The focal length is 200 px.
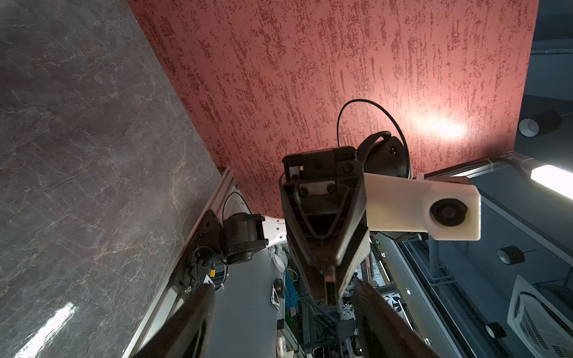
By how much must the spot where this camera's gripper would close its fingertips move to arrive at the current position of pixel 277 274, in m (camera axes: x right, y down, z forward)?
(-0.029, 0.348, 0.784)

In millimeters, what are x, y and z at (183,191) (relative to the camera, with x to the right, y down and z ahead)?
(-229, 30, 454)

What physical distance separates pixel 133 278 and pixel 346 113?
0.627m

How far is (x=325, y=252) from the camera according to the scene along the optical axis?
108 millimetres

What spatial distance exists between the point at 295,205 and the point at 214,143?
1.922 ft

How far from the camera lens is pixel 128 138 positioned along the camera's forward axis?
359 mm

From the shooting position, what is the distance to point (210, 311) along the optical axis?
96mm

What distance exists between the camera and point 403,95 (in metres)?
0.605

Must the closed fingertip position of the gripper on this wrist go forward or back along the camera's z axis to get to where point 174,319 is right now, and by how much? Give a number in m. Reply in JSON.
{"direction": "back", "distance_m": 0.024}

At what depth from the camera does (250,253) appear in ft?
1.294

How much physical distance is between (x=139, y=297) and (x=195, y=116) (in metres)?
0.487

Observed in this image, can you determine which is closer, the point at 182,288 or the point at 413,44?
the point at 182,288

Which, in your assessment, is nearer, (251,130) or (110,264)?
(110,264)

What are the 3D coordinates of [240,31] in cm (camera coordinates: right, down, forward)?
(-11.6, -36.3, 53.4)

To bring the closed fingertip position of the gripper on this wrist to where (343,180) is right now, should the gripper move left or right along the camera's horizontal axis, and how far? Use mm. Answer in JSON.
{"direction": "right", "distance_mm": 48}

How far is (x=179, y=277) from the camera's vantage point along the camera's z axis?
36.8 cm

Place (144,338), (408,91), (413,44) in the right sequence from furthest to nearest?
(408,91)
(413,44)
(144,338)

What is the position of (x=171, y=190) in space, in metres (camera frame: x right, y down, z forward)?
(-0.237, 0.025, 0.423)

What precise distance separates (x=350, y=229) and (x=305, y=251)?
32 millimetres

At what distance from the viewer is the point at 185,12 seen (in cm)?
51.4

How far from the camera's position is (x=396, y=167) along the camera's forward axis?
226mm

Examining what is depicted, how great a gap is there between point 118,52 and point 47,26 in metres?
0.112

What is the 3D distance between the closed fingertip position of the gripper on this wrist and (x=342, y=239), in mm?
42

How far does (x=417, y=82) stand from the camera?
23.21 inches

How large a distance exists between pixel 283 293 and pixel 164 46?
35.05 inches

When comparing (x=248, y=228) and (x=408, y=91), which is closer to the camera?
(x=248, y=228)

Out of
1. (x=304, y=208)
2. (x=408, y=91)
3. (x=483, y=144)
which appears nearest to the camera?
(x=304, y=208)
